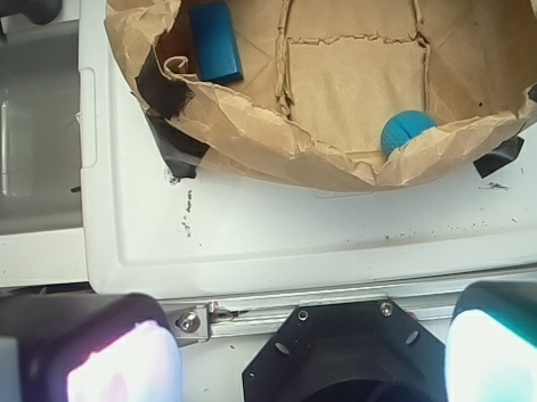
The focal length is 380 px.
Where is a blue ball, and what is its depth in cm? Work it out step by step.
Location: (406, 124)
Edge pixels: (380, 142), (426, 114)
Apparent size = √((426 - 380)² + (142 - 114)²) = 54 px
Physical size ≈ 3.7 cm
Depth = focal length · physical size / apparent size = 380 · 3.7 / 54 = 26.0 cm
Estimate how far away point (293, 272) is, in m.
0.28
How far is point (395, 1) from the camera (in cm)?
29.9
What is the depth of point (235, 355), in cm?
27.6
